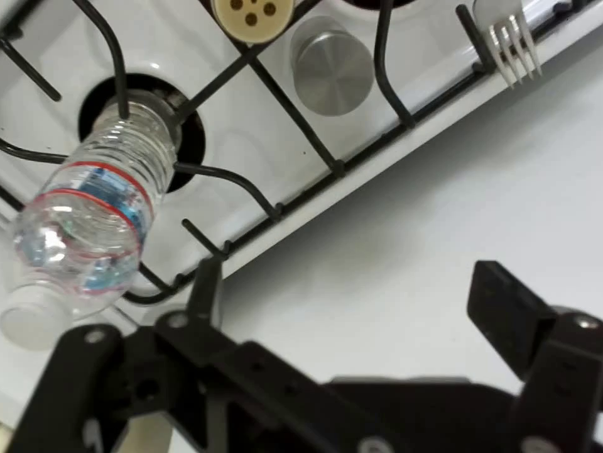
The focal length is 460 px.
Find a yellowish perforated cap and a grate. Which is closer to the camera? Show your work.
Yellowish perforated cap: pixel (252, 19), depth ≈ 23.0 cm
Grate: pixel (7, 33), depth ≈ 30.1 cm
Comparison: 23.0 < 30.1
Closer: yellowish perforated cap
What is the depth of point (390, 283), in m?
0.35
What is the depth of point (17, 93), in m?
0.35
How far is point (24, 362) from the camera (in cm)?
36.0
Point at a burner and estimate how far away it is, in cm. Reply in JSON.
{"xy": [141, 82], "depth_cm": 35.2}
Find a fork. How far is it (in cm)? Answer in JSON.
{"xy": [507, 29], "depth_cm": 28.4}
